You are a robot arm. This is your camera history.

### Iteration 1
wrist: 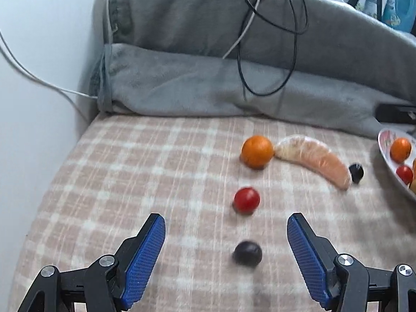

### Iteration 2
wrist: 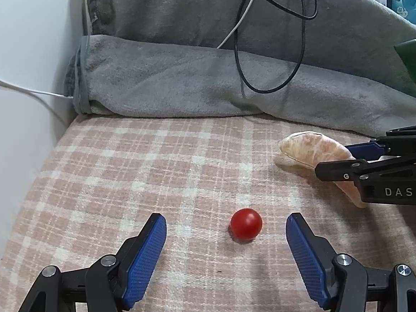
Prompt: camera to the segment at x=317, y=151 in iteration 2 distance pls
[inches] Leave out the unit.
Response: 8.0

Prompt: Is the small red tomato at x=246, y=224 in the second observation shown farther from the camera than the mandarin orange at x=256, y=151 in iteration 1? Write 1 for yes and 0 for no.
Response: 0

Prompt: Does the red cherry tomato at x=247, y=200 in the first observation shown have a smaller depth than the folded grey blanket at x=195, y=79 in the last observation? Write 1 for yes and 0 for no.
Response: 1

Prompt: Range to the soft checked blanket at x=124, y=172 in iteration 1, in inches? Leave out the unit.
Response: 8.9

